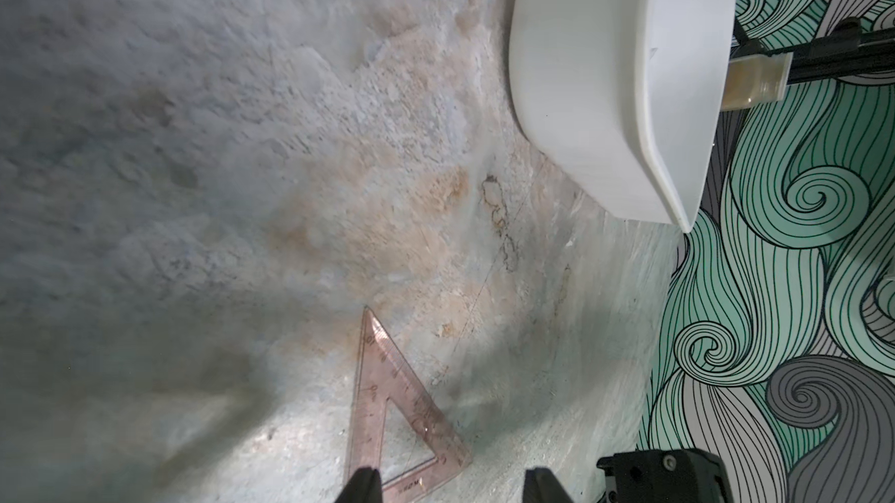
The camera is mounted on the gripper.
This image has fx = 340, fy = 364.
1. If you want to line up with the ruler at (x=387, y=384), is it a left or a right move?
Looks like left.
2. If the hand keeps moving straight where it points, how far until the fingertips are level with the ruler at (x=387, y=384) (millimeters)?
Roughly 45 mm.
